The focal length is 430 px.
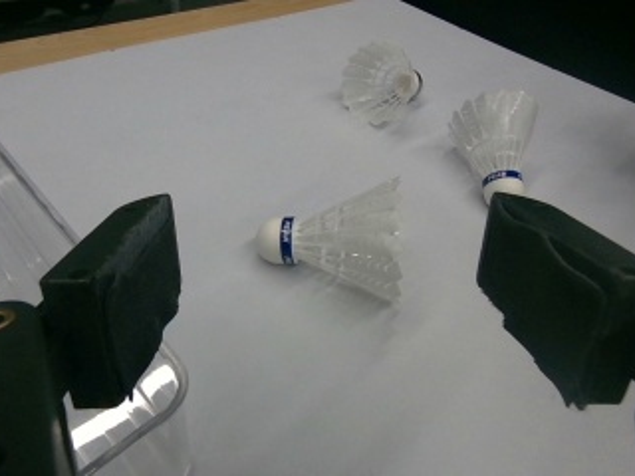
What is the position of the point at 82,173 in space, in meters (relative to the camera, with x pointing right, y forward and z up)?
(-0.151, 0.270, 0.041)

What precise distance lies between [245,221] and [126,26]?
33.6 cm

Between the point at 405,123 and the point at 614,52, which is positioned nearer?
the point at 405,123

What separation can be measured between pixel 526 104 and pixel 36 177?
0.334 m

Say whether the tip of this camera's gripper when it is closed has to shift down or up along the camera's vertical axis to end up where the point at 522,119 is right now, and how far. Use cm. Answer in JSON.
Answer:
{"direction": "up", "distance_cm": 8.0}

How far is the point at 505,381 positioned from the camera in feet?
0.714

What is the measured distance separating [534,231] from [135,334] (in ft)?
0.255

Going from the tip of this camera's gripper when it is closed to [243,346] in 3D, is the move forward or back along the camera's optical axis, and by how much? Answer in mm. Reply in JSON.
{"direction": "forward", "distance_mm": 98}

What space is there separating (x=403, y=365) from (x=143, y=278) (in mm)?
163

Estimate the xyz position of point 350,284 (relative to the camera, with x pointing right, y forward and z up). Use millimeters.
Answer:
(18, 244, -26)

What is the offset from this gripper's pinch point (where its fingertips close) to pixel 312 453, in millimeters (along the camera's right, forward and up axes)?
(-2, 70, -94)

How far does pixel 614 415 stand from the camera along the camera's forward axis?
0.707 ft

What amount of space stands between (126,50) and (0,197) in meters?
0.214

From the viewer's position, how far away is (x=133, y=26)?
46.1 centimetres

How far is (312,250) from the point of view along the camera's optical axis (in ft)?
0.744

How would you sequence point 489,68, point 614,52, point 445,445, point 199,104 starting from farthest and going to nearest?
point 614,52 → point 489,68 → point 199,104 → point 445,445

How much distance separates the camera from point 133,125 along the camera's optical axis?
1.027 feet

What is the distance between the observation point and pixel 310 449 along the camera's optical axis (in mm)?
179

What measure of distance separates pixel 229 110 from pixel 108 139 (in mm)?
99

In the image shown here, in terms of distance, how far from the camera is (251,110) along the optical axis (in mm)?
356

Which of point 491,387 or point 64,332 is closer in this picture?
point 64,332

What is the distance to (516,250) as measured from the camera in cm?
8.9

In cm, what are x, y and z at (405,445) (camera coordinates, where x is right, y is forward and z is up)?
(3.8, 18.7, -9.0)

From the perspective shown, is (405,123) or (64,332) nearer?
(64,332)

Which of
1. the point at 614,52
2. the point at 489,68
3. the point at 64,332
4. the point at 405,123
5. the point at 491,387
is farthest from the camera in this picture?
the point at 614,52

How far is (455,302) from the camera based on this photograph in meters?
0.248

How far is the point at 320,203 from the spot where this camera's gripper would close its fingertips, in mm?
181
